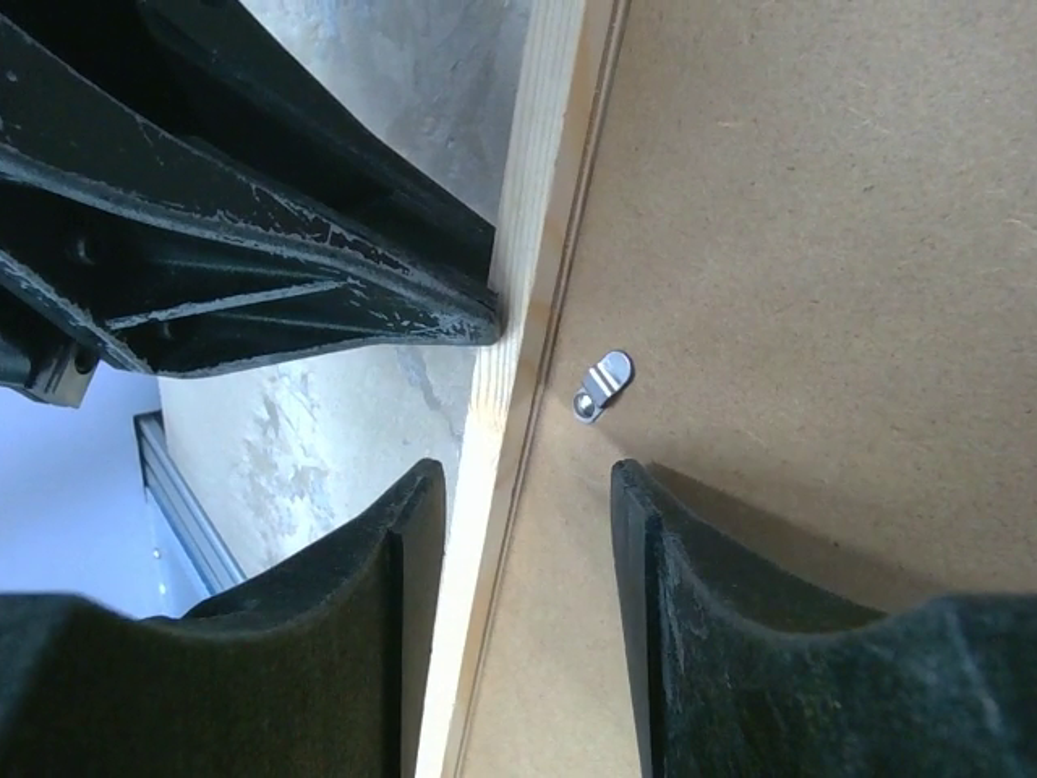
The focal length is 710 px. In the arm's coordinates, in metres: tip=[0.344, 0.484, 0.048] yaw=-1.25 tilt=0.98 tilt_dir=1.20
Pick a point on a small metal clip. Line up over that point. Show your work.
Small metal clip: at (610, 373)
Going straight down, the gripper lands at: (593, 448)
Error right in the image ≈ 0.005 m
Error up in the image ≈ 0.019 m
Image right, in the arm's axes = (cos(yaw), sin(yaw)) = (cos(-1.25), sin(-1.25)) = (0.315, -0.949)
Image up, in the arm's axes = (-sin(yaw), cos(yaw)) = (0.949, 0.315)
Move = error right × image right + error up × image up = 0.005 × (0.315, -0.949) + 0.019 × (0.949, 0.315) = (0.020, 0.001) m
Goal = tip + move = (0.344, 0.484) + (0.020, 0.001) = (0.364, 0.485) m
Length of the move = √(0.020² + 0.001²) = 0.02002 m
Lined up before moving (within 0.02 m)? 0.02002 ≥ 0.02, so no
